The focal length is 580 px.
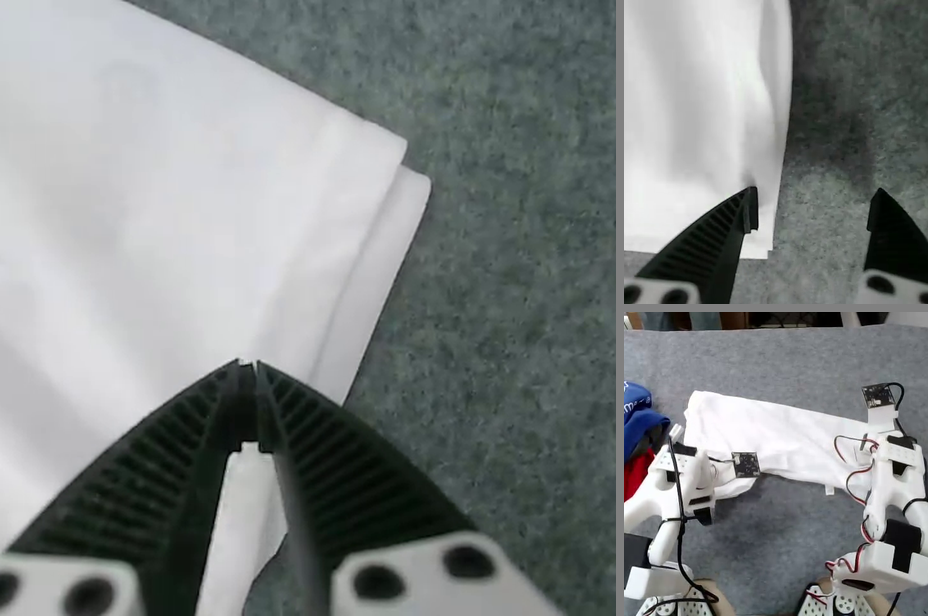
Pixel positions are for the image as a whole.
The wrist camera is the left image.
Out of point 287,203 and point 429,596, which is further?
point 287,203

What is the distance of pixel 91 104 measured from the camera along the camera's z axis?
132 mm

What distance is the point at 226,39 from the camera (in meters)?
0.14

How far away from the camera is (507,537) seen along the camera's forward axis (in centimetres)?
16.1

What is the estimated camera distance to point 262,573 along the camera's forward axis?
5.81 inches

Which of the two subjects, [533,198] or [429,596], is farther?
[533,198]

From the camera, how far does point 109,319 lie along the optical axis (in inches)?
5.34

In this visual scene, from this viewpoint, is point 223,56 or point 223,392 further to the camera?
point 223,56

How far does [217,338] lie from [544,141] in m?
0.10

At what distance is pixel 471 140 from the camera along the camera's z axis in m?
0.15

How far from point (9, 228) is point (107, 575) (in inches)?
3.46

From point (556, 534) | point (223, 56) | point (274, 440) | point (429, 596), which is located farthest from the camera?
point (556, 534)

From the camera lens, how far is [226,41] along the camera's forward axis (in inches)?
5.39

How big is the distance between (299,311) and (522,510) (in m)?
0.08

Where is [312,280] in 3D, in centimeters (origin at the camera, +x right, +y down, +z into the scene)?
(0.1, -0.7, 14.5)

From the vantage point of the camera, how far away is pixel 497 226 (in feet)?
0.50

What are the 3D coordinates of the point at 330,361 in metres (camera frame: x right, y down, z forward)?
(0.006, 0.013, 0.147)

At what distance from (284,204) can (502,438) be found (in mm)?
85

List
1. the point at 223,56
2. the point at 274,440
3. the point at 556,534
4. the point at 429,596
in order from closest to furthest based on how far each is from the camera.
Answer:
the point at 429,596
the point at 274,440
the point at 223,56
the point at 556,534

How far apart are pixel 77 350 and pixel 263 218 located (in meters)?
0.05

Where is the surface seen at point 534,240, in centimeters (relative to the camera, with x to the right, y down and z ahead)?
(5.9, -1.8, 15.5)

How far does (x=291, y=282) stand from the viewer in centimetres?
14.4

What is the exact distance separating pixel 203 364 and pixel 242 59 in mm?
73
